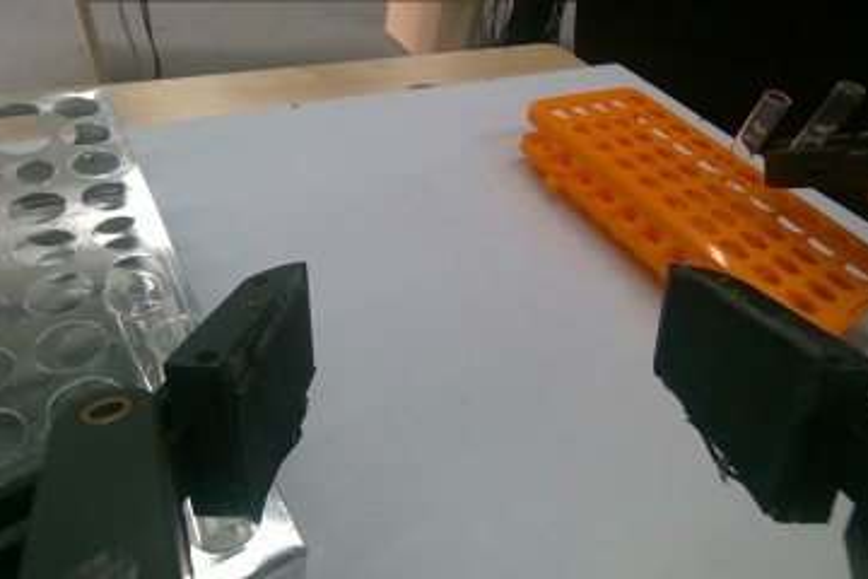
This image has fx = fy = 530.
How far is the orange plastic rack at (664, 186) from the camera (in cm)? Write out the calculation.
True size ≈ 24.1 cm
Edge pixels: (531, 105), (854, 320)
Apparent size = √((854 - 531)² + (320 - 105)²) = 388 px
Distance from the camera = focal length × true size / apparent size = 530 × 24.1 / 388 = 32.9 cm
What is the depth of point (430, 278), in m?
0.31
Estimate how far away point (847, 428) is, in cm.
6.7
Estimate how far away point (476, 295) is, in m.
0.31
